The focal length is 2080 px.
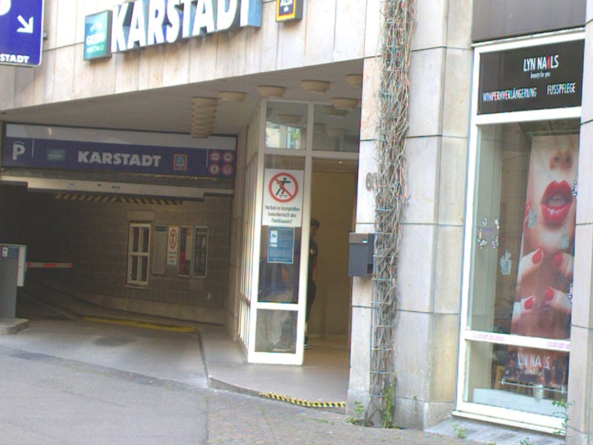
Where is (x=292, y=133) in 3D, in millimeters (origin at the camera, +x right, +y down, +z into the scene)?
(-44, -1034, 24443)

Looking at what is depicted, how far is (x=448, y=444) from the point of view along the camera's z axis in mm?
16647

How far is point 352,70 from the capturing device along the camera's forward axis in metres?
20.0

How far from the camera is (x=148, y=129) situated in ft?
105

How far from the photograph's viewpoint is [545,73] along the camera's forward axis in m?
16.8

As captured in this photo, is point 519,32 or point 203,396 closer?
point 519,32

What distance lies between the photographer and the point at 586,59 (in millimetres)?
16341

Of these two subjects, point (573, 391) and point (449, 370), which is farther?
point (449, 370)

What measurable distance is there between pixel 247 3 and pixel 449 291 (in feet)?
16.9

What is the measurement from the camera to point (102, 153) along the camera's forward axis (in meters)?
32.1

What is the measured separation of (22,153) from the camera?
3197cm

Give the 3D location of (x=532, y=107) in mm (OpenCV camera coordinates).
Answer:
(1919, -925, 16898)

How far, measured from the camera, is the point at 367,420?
18.3m

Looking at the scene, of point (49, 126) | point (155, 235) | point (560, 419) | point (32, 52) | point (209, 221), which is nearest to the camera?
point (560, 419)

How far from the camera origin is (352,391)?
20888 mm

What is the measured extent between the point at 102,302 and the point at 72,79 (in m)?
14.5

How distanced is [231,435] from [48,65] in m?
11.6

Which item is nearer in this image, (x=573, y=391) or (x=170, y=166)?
(x=573, y=391)

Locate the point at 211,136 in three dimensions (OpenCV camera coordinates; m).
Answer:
(-1.30, -1.29, 31.76)

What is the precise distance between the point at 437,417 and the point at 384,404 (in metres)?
0.91

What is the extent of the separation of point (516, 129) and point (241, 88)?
6.08 m

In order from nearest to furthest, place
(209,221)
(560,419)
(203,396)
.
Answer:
(560,419) < (203,396) < (209,221)

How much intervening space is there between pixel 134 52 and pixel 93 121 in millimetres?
6256
